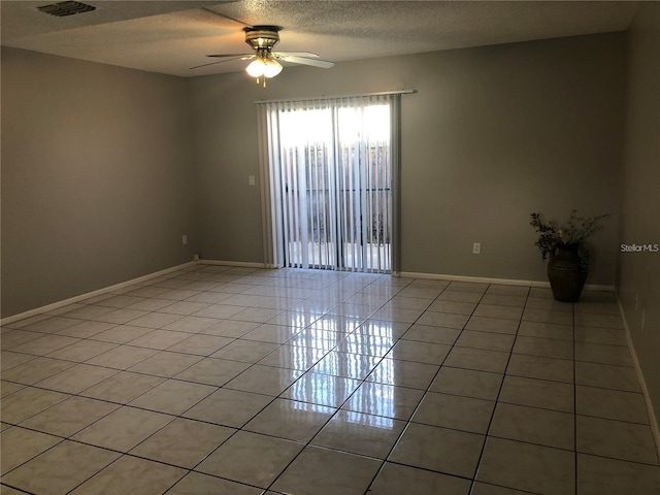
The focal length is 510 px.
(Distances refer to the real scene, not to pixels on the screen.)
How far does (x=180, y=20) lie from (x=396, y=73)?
2.46m

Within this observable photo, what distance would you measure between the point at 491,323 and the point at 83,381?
9.86 ft

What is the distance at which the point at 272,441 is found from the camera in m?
2.48

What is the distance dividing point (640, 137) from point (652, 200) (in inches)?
33.4

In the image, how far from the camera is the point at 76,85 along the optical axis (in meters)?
5.01

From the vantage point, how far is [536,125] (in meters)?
4.95

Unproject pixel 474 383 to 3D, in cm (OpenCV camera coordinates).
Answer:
(86, 81, 304)

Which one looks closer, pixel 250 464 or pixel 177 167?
pixel 250 464

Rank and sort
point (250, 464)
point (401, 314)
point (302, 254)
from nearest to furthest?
1. point (250, 464)
2. point (401, 314)
3. point (302, 254)

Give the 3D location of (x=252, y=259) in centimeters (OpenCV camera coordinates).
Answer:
(-99, 15, 653)

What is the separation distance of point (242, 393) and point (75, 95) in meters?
3.67

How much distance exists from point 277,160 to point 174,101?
1486mm

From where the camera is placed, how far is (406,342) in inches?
147

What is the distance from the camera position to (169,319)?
4488mm

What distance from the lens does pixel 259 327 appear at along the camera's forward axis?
13.7ft

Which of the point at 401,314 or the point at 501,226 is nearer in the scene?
the point at 401,314

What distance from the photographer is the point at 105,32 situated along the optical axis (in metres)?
4.07

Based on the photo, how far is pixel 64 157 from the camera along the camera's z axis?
16.1ft

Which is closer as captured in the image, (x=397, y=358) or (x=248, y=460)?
(x=248, y=460)

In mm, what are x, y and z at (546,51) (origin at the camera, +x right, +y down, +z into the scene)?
(2035, -1851, 4812)

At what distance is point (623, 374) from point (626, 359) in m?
0.27

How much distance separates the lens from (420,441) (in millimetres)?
2441

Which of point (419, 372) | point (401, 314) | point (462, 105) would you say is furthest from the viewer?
point (462, 105)
